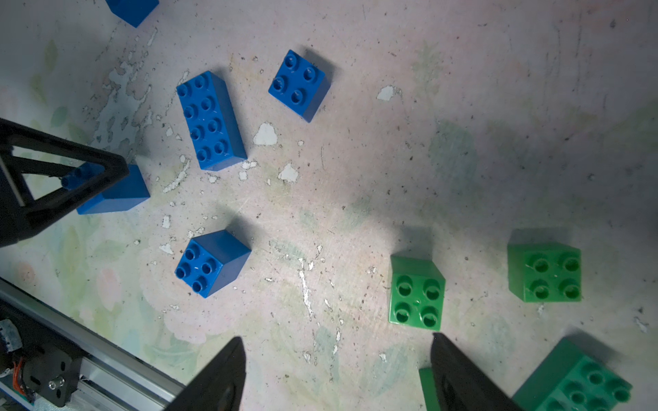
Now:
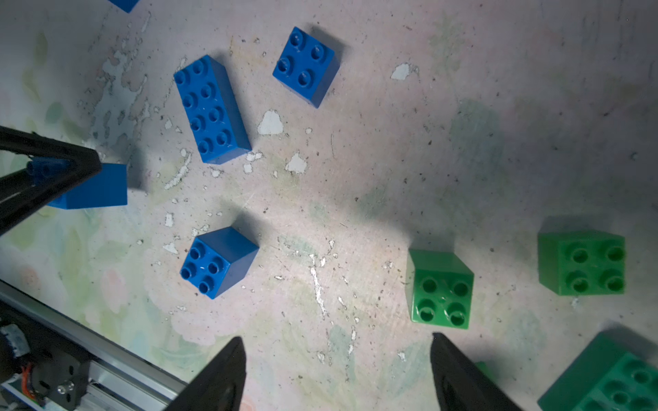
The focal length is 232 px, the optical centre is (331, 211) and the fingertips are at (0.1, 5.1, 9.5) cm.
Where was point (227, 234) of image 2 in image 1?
[221, 237]
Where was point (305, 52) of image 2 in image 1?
[298, 73]
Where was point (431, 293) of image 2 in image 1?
[407, 296]
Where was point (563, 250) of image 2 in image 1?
[527, 260]
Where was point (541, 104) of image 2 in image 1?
[510, 127]
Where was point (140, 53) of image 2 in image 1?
[145, 65]
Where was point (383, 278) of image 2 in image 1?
[367, 282]
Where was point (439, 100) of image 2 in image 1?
[420, 120]
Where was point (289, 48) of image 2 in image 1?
[283, 69]
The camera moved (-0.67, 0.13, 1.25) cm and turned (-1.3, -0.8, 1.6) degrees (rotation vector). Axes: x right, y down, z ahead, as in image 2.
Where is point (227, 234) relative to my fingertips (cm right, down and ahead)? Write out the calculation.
In image 1: (221, 237)
Lens distortion: small
With the camera's turn undone = (221, 237) rotated by (1.3, 0.8, -1.6) degrees = (226, 235)
Parallax in x = 226 − 227 = -1 px, too small to triangulate
Depth by eye ≈ 18.4 cm
Right of the camera = (x − centre x) × depth ÷ focal length = (227 − 331) × 18.4 ÷ 232 = -8.2 cm
Down from the camera = (y − centre y) × depth ÷ focal length = (234 − 211) × 18.4 ÷ 232 = 1.8 cm
Offset = (right, down, depth) − fingertips = (-8.2, 1.8, 18.4) − (0.1, 5.1, 9.5) = (-8.3, -3.3, 8.9) cm
Between the fingers? no
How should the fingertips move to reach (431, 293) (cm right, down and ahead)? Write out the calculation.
In image 1: (407, 296)
Lens distortion: small
With the camera's turn undone = (407, 296) rotated by (1.3, 0.8, -1.6) degrees = (412, 288)
Parallax in x = 412 − 431 = -19 px
Pixels from centre = 412 − 331 = 81 px
Depth = (focal length × move right − pixels from centre × move ahead) ÷ parallax = (232 × (-0.67) − 81 × 1.25) ÷ (-19) = (-155.44 − 101.25) ÷ (-19) = -256.69 ÷ (-19) = 13.5 cm
Right of the camera ≈ 5.8 cm
Down from the camera ≈ 4.4 cm
Offset = (right, down, depth) − fingertips = (5.8, 4.4, 13.5) − (0.1, 5.1, 9.5) = (5.7, -0.7, 4.0) cm
Between the fingers? no
